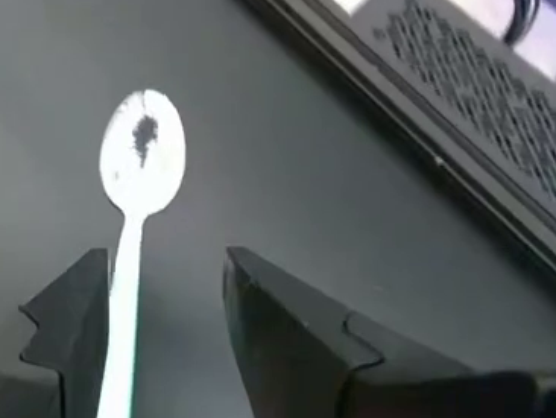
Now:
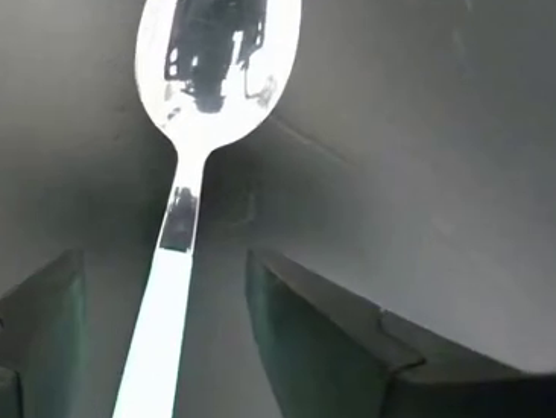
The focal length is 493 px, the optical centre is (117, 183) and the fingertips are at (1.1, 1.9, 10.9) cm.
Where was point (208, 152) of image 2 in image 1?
[145, 216]
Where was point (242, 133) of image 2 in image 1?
[164, 204]
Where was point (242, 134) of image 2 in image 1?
[164, 205]
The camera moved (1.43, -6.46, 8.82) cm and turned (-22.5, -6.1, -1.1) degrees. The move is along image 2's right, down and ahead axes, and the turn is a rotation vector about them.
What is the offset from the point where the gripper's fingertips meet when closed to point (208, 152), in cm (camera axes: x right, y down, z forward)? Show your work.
Match in image 1: (145, 216)
Lens distortion: small
Corrected for the turn = (145, 216) rotated by (22.5, 6.1, 1.1) degrees = (203, 17)
Disparity in y = 17 - 152 = -135 px
Pixels from centre = 17 - 183 = -166 px
Depth = (focal length * move down - pixels from centre * move ahead) / disparity = (493 * (-6.46) - (-166) * 8.82) / (-135) = (-3184.78 - (-1464.12)) / (-135) = -1720.66 / (-135) = 12.7 cm
Right of the camera = (x - centre x) * depth / focal length = (208 - 117) * 12.7 / 493 = 2.3 cm
Down from the camera = (y - centre y) * depth / focal length = (152 - 183) * 12.7 / 493 = -0.8 cm
From the fingertips = (right, down, depth) - fingertips = (2.3, -0.8, 12.7) - (1.1, 1.9, 10.9) = (1.2, -2.7, 1.8) cm
Is that point where the fingertips would close? no
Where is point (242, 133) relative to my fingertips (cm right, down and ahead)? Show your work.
Match in image 1: (164, 204)
Lens distortion: small
Corrected for the turn = (164, 204) rotated by (22.5, 6.1, 1.1) degrees = (225, 3)
Disparity in y = 3 - 133 = -130 px
Pixels from centre = 3 - 183 = -180 px
Depth = (focal length * move down - pixels from centre * move ahead) / disparity = (493 * (-6.46) - (-180) * 8.82) / (-130) = (-3184.78 - (-1587.6)) / (-130) = -1597.18 / (-130) = 12.3 cm
Right of the camera = (x - centre x) * depth / focal length = (242 - 117) * 12.3 / 493 = 3.1 cm
Down from the camera = (y - centre y) * depth / focal length = (133 - 183) * 12.3 / 493 = -1.2 cm
From the fingertips = (right, down, depth) - fingertips = (3.1, -1.2, 12.3) - (1.1, 1.9, 10.9) = (2.0, -3.1, 1.4) cm
Is that point where the fingertips would close? no
